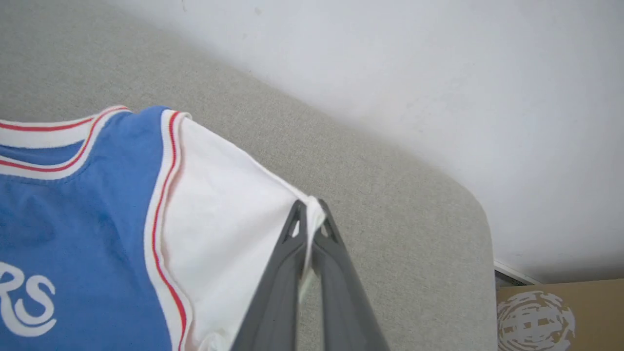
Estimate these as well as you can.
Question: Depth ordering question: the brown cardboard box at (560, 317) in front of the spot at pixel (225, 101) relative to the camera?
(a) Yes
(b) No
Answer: b

